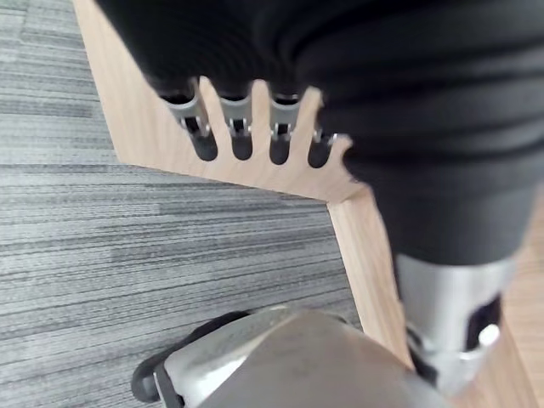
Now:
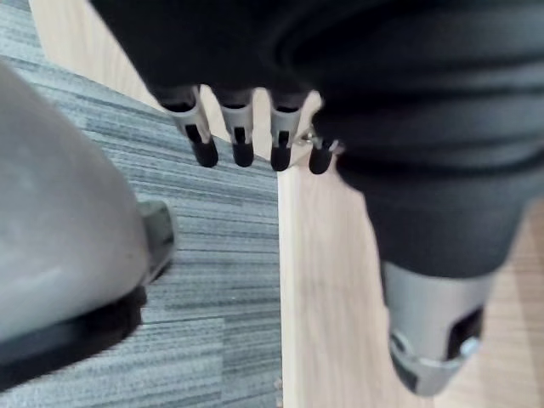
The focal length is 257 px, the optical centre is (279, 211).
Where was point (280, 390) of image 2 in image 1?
out of view
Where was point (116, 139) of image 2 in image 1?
[187, 216]
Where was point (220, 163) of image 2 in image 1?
[276, 211]
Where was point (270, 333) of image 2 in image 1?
hidden
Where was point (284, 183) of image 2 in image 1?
[338, 215]
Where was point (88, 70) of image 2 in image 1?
[159, 164]
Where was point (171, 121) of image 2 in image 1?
[226, 184]
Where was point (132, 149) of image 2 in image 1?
[201, 221]
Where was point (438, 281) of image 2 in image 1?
on the gripper
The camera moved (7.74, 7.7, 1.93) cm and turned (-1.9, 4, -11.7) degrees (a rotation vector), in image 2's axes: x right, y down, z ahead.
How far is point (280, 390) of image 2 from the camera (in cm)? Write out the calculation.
Same point in image 1: out of view, so can't triangulate
Depth by eye ≈ 47.4 cm
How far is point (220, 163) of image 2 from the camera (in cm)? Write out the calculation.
Same point in image 1: (276, 211)
Lens distortion: small
Corrected for the turn = (276, 211) rotated by (1.9, -4, 11.7) degrees = (259, 200)
Parallax in x = 259 - 220 = 39 px
Pixels from centre = 259 - 279 = -20 px
Depth = (focal length * move right - pixels from centre * move ahead) / parallax = (257 * 7.74 - (-20) * 1.93) / 39 = (1989.18 - (-38.6)) / 39 = 2027.78 / 39 = 52.0 cm
